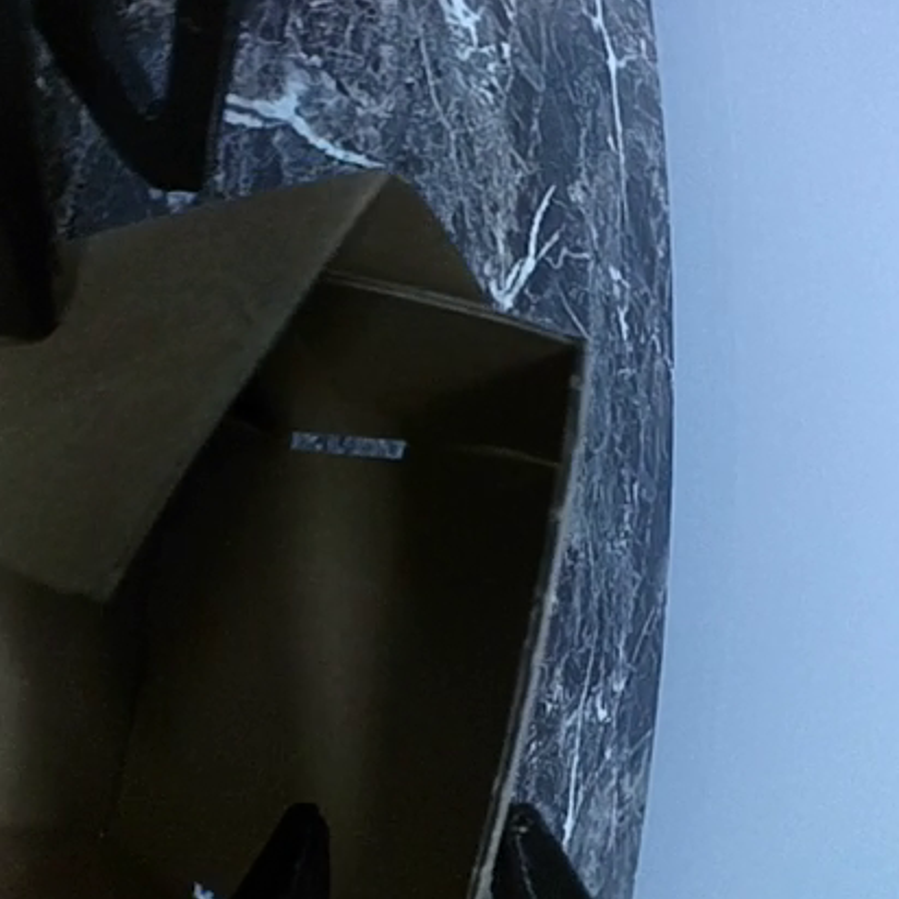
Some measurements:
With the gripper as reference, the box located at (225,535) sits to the left.
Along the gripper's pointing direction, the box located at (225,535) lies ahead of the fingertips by 7 centimetres.
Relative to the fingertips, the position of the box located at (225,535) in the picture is higher.
